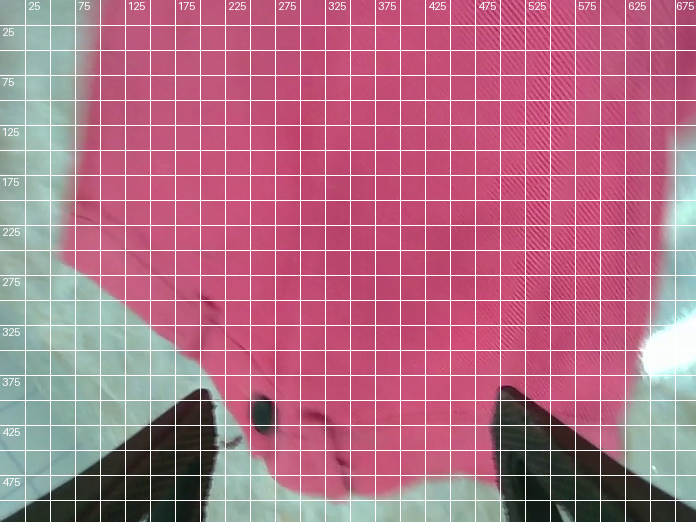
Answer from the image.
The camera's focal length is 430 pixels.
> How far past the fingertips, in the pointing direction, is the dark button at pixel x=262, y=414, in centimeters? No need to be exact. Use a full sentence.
Projected onto the approach axis, the distance from the fingertips to the dark button at pixel x=262, y=414 comes to 11cm.
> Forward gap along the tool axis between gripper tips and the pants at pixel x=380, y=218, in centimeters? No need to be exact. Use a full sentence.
Along where the gripper points, the separation between its tips and the pants at pixel x=380, y=218 is 11cm.
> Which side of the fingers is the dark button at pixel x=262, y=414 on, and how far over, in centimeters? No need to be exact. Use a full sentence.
The horizontal offset in the image from the tool tip to the dark button at pixel x=262, y=414 is 5cm to the left.
